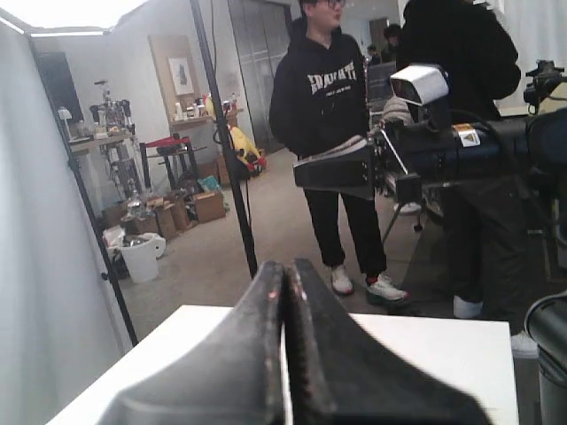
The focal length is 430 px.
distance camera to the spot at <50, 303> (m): 1.42
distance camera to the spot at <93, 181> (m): 4.43
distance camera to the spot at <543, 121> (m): 0.39
